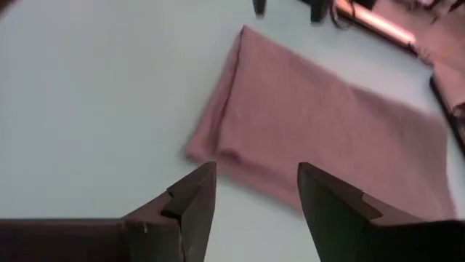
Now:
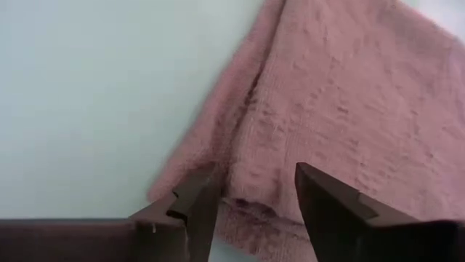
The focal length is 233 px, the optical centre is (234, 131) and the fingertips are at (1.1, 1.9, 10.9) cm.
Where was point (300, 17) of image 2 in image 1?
[246, 69]
